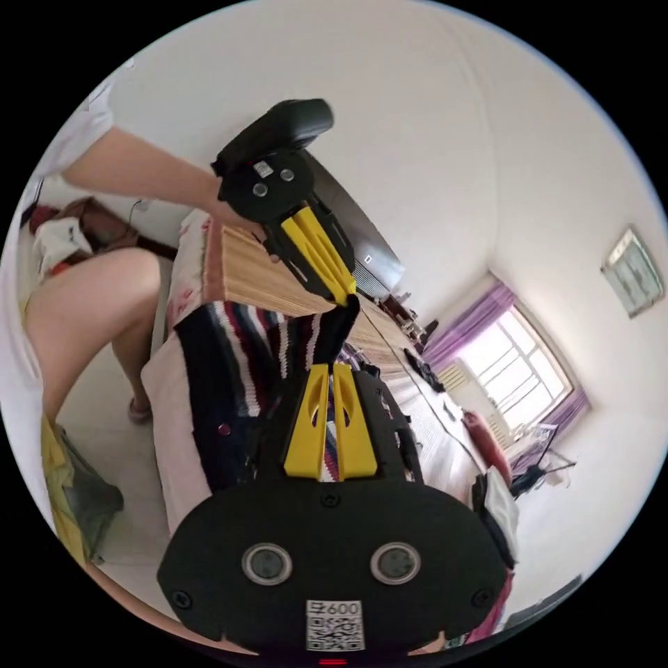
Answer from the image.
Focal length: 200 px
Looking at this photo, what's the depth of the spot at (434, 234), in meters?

2.311 m.

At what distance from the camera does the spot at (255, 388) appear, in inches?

13.9 in.

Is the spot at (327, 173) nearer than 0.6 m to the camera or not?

No.

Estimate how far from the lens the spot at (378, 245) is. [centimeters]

206.8 cm.

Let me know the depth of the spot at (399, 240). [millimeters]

2165 mm.

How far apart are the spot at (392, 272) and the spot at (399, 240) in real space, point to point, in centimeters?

47.0 cm.

